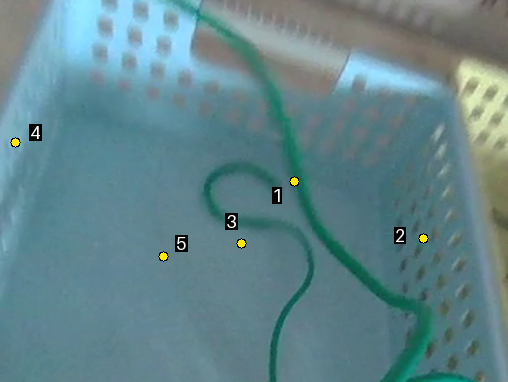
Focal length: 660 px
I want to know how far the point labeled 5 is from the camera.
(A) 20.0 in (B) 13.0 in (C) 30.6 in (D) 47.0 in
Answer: B
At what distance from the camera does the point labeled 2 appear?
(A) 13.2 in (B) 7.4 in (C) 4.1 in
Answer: A
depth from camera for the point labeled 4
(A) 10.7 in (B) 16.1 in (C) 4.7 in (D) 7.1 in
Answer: A
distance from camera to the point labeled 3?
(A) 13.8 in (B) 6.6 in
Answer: A
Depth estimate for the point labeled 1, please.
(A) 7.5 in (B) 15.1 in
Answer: B
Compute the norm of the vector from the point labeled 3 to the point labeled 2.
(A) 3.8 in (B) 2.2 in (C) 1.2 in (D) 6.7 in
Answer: A
